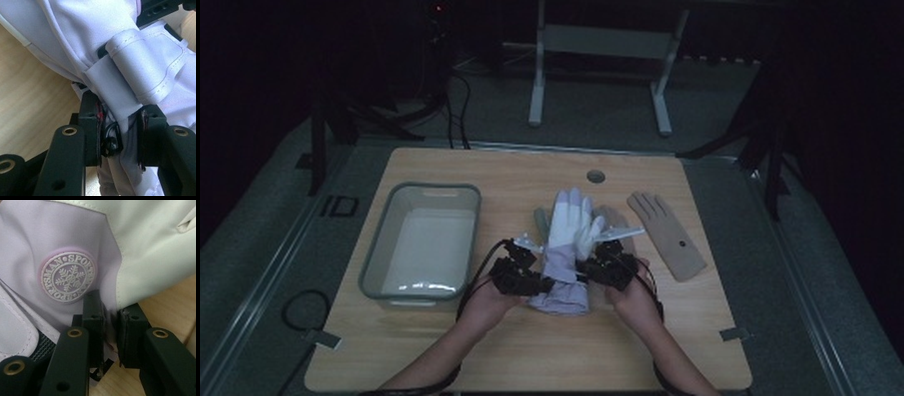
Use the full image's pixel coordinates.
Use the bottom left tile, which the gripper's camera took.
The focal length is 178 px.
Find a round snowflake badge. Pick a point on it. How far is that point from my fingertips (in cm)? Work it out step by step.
Where the fingertips would meet: at (103, 308), depth ≈ 11.2 cm
Round snowflake badge: at (69, 275), depth ≈ 7.7 cm
Ahead = object depth - fingertip depth = 7.7 - 11.2 = -3.5 cm
Right of the fingertips ≈ -1.7 cm
Down from the fingertips ≈ -1.6 cm
Distance = √(ahead² + right² + down²) = √((-3.5)² + (-1.7)² + (-1.6)²) = 4.2 cm
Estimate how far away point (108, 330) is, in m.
0.093
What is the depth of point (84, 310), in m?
0.079
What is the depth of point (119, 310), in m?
0.087
